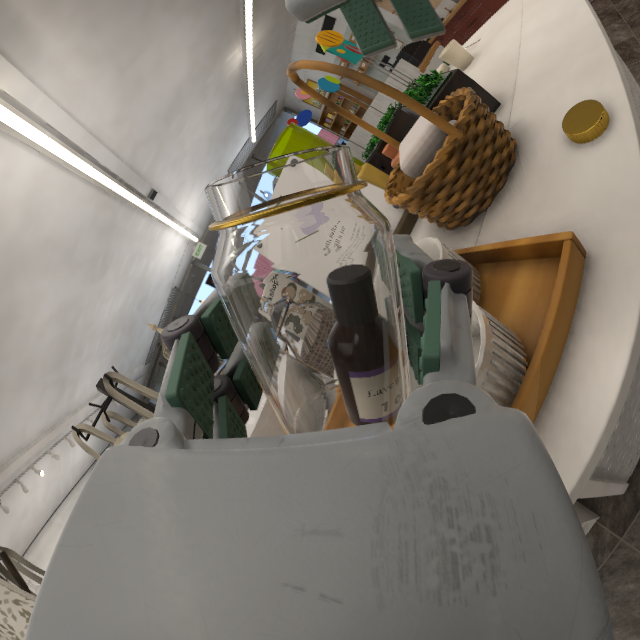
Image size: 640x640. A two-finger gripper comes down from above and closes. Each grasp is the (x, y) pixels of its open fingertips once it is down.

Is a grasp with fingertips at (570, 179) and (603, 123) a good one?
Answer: No

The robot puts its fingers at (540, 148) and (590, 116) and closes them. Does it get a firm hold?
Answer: No

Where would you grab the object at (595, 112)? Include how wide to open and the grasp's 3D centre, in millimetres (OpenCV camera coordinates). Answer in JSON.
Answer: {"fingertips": [[561, 141], [613, 105]], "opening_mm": 80, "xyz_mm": [269, -197, 141]}

